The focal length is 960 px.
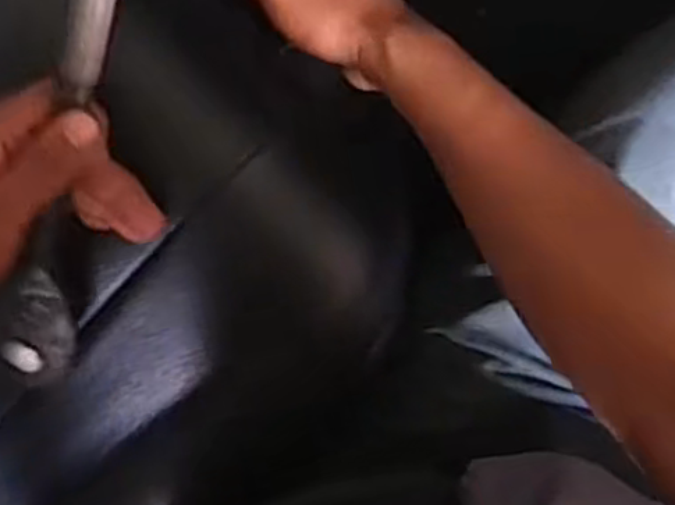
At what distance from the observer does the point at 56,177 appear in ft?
1.334

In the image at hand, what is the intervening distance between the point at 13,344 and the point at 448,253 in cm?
24.6

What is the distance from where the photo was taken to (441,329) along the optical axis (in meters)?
0.539

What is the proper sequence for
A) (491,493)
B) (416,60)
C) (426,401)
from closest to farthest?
(491,493), (416,60), (426,401)

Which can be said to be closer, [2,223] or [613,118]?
[2,223]

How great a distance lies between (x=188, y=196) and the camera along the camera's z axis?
0.483 m

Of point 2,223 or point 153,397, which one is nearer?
point 2,223

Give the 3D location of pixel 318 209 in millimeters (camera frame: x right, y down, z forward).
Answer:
(-10, -23, 500)

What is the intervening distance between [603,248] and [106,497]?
28.3 cm

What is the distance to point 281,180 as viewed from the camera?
493 mm

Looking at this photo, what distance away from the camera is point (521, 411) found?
514 millimetres

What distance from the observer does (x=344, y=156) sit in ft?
1.741

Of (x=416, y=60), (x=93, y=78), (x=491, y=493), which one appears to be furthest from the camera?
(x=416, y=60)

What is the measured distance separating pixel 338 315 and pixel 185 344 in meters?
0.080

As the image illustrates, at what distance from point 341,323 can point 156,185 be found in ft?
0.386

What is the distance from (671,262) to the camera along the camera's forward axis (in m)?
0.405

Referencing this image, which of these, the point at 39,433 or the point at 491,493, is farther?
the point at 39,433

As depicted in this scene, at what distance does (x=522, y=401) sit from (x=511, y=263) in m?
0.104

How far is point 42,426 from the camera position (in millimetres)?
498

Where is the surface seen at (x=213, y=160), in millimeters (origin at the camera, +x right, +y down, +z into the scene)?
(-63, -47, 483)

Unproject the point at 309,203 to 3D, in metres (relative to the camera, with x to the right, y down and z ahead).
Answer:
(-0.015, -0.025, 0.498)

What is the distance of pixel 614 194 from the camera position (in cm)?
42.1

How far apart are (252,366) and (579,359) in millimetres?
161
